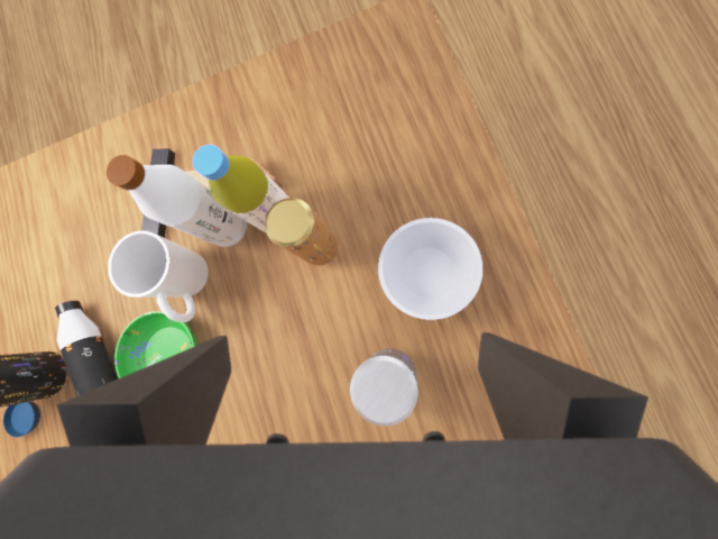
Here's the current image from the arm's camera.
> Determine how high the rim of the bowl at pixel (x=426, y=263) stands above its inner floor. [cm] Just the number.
4
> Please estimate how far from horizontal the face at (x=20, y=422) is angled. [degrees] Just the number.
0
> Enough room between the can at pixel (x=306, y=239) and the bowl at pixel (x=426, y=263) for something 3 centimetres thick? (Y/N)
Y
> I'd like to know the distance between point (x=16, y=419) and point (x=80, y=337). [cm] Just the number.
18
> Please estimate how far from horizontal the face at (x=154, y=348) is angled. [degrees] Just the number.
0
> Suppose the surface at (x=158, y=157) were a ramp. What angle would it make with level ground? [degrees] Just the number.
0
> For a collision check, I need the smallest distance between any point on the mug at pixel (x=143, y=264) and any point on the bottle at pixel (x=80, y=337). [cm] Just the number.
11
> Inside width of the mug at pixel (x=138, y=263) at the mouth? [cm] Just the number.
7
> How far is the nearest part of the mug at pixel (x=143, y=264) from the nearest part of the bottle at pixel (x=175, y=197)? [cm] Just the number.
2
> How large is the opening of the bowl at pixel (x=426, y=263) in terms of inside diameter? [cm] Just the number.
11
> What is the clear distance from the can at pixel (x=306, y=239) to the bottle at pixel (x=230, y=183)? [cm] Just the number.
2
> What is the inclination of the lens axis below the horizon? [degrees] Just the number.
78
